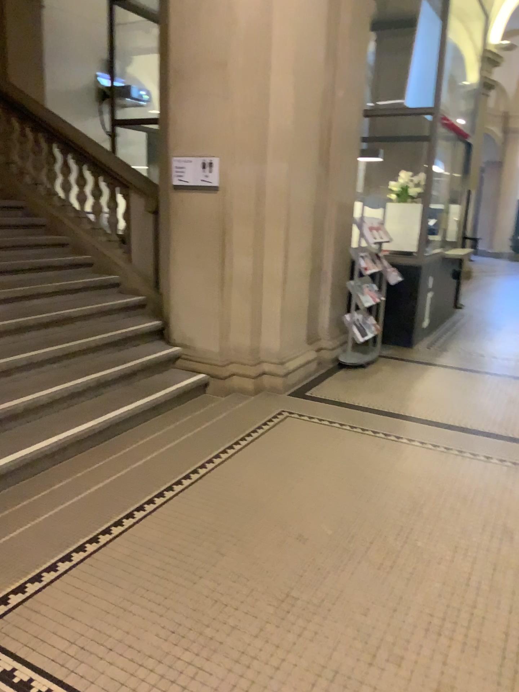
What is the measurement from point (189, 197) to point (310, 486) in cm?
242

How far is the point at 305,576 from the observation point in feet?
7.77

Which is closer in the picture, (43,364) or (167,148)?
(43,364)

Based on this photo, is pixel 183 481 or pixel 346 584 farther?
pixel 183 481

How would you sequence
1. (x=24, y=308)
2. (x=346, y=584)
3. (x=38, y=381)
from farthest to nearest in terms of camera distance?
(x=24, y=308)
(x=38, y=381)
(x=346, y=584)

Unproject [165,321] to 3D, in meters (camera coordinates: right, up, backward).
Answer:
(-0.80, 0.14, -4.83)

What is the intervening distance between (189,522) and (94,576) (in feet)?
1.79

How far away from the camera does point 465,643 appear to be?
2.04m

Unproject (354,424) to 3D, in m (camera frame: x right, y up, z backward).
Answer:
(0.69, -0.62, -4.07)

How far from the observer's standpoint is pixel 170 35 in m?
4.18

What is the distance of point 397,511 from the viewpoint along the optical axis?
2.92 meters

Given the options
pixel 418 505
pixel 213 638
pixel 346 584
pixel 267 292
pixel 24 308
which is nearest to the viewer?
pixel 213 638

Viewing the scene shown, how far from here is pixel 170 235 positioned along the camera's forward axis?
453 centimetres

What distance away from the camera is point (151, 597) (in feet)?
7.17

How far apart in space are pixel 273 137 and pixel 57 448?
8.90ft

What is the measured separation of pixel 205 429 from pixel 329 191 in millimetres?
2342

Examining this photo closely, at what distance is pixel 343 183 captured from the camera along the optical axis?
489 centimetres

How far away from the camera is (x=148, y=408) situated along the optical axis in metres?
4.00

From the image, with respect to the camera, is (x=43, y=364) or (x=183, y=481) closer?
(x=183, y=481)

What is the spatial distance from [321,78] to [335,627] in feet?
13.1

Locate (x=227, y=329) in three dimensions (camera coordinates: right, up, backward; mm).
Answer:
(-255, 70, -4625)

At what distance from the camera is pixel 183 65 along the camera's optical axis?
421 centimetres

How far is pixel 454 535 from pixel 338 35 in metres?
3.82
